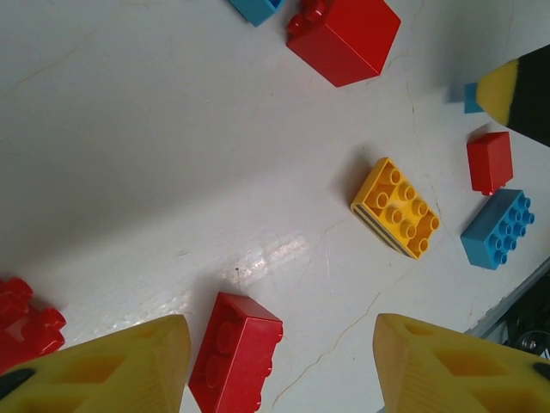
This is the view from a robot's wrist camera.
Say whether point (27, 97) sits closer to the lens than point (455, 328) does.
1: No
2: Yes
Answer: 2
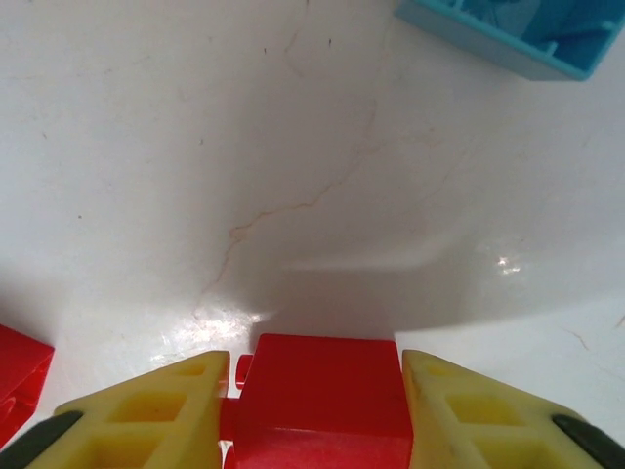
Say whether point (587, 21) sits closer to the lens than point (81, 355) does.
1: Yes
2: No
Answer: 1
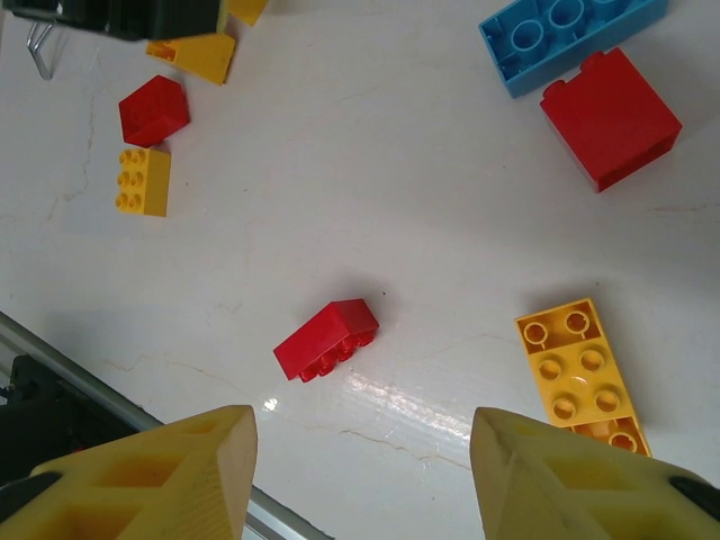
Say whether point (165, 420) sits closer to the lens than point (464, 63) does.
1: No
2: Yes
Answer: 1
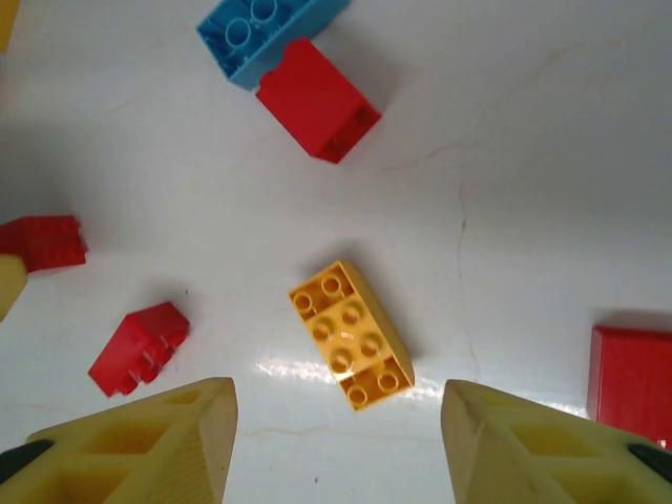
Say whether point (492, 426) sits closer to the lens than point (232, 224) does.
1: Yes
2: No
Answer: 1
